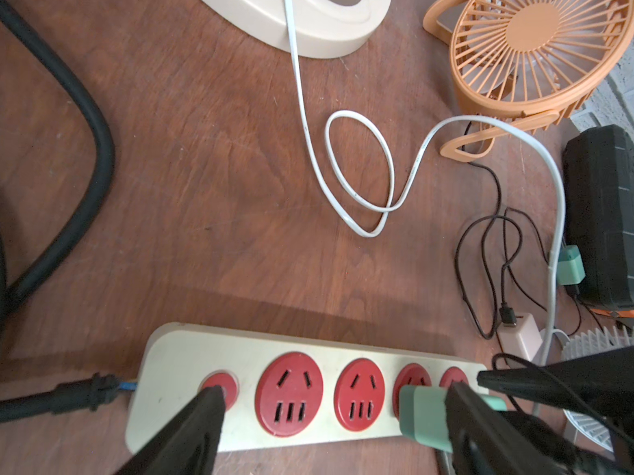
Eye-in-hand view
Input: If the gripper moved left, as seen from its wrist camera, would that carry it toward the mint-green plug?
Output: no
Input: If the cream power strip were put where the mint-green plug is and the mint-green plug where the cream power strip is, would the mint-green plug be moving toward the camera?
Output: yes
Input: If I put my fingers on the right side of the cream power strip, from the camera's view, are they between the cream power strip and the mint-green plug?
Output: yes
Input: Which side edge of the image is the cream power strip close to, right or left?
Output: left
